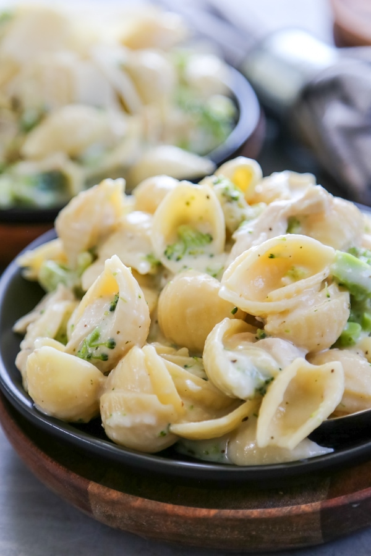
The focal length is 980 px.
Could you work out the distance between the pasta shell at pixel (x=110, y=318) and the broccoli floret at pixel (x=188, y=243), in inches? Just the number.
1.7
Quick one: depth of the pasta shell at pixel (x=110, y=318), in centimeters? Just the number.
30.3
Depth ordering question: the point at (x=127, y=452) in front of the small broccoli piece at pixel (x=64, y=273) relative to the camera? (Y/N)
Y
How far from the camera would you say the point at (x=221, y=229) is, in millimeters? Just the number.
326
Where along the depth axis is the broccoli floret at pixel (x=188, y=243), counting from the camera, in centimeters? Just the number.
33.0
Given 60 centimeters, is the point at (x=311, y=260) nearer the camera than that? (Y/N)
Y
